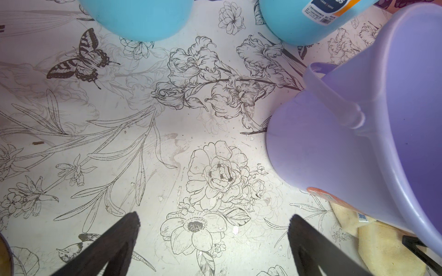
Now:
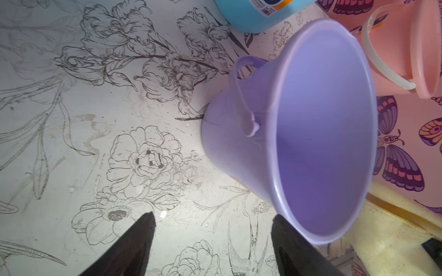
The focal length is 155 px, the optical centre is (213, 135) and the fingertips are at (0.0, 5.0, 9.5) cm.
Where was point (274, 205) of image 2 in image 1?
[398, 209]
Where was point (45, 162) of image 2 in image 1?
[143, 174]
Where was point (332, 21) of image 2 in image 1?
[427, 4]
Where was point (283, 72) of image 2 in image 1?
[385, 57]
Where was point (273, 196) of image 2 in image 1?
[396, 197]
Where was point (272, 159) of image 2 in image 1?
[390, 149]
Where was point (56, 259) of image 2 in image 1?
[149, 264]
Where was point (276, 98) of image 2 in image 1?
[382, 85]
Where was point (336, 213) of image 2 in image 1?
out of view
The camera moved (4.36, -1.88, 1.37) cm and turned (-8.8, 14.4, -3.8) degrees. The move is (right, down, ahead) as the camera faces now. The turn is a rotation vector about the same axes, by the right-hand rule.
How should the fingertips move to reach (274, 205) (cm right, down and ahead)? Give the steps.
Same point in image 1: (398, 209)
Lens distortion: small
With the camera's turn undone = (398, 209) rotated by (8.8, -14.4, 3.8) degrees = (315, 178)
Disparity in x = 315 - 274 = 41 px
Pixels from centre = 315 - 213 = 102 px
Depth = (focal length * move right - pixels from centre * move ahead) / disparity = (155 * 4.36 - 102 * 1.37) / 41 = (675.8 - 139.74) / 41 = 536.06 / 41 = 13.1 cm
Right of the camera ≈ 5.2 cm
Down from the camera ≈ 5.5 cm
From the fingertips = (right, down, depth) - fingertips = (5.2, 5.5, 13.1) - (0.0, 5.0, 9.5) = (5.2, 0.5, 3.6) cm
Between the fingers? no
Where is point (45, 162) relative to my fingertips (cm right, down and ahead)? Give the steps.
Same point in image 1: (143, 174)
Lens distortion: small
With the camera's turn undone = (143, 174) rotated by (8.8, -14.4, 3.8) degrees = (90, 147)
Disparity in x = 90 - 45 = 45 px
Pixels from centre = 90 - 213 = -123 px
Depth = (focal length * move right - pixels from centre * move ahead) / disparity = (155 * 4.36 - (-123) * 1.37) / 45 = (675.8 - (-168.51)) / 45 = 844.31 / 45 = 18.8 cm
Right of the camera = (x - centre x) * depth / focal length = (45 - 213) * 18.8 / 155 = -20.4 cm
Down from the camera = (y - centre y) * depth / focal length = (162 - 135) * 18.8 / 155 = 3.3 cm
From the fingertips = (right, down, depth) - fingertips = (-20.4, 3.3, 18.8) - (0.0, 5.0, 9.5) = (-20.4, -1.7, 9.3) cm
Between the fingers? no
